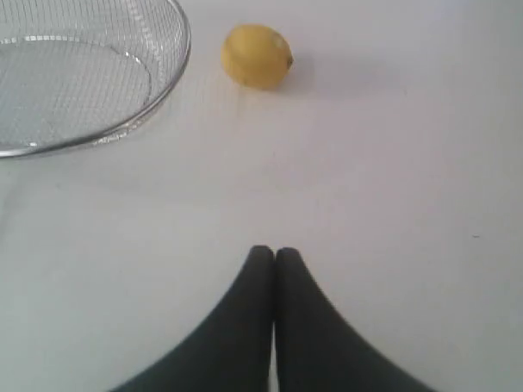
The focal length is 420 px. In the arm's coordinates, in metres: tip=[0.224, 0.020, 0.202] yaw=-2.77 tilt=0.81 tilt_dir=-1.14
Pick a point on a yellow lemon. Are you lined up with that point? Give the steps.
Yellow lemon: pixel (255, 56)
Where the gripper would land if lowered vertically: (283, 337)
Gap right in the picture ≈ -0.024 m
Gap up in the picture ≈ 0.231 m
Picture right, in the arm's axes = (cos(yaw), sin(yaw)) = (cos(-2.77), sin(-2.77)) = (-0.932, -0.363)
Picture up, in the arm's axes = (-sin(yaw), cos(yaw)) = (0.363, -0.932)
Move = gap right × picture right + gap up × picture up = -0.024 × (-0.932, -0.363) + 0.231 × (0.363, -0.932) = (0.106, -0.207) m
Goal = tip + move = (0.224, 0.020) + (0.106, -0.207) = (0.330, -0.187) m
Distance to move = √(0.106² + (-0.207)²) = 0.233 m
Lined up (within 0.02 m)? 0.233 ≥ 0.02, so no
